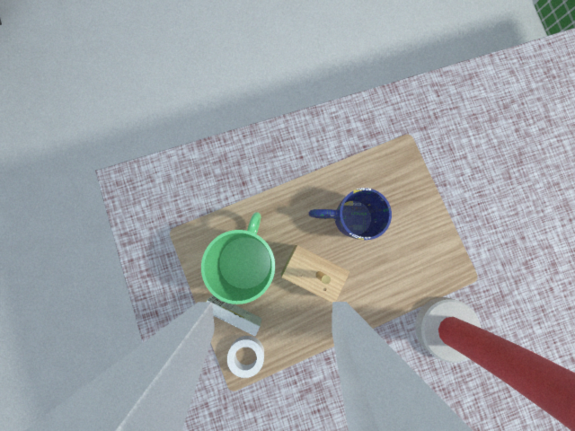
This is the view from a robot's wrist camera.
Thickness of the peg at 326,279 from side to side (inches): 0.4
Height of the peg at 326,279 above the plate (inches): 2.1
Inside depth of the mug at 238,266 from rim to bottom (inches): 3.2
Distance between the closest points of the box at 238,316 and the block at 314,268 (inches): 2.8
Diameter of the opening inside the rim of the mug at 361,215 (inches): 2.5
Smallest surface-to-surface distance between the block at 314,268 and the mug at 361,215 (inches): 1.7
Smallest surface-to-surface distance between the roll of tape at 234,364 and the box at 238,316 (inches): 0.6
